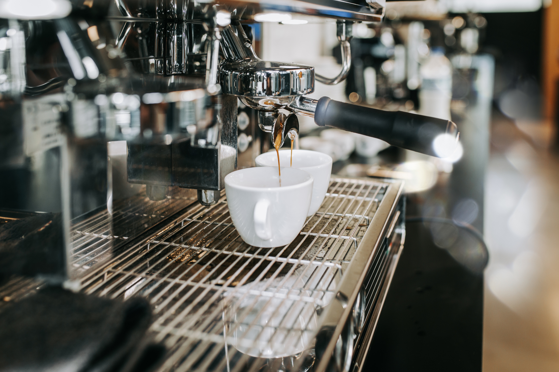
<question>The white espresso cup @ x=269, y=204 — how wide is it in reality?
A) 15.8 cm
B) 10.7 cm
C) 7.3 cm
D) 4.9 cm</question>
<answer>C) 7.3 cm</answer>
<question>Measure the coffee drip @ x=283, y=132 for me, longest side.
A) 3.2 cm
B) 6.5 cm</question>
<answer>B) 6.5 cm</answer>
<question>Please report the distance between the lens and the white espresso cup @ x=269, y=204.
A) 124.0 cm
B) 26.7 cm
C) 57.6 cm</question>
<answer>C) 57.6 cm</answer>
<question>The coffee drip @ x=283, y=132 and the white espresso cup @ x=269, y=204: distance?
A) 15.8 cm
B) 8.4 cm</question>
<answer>B) 8.4 cm</answer>
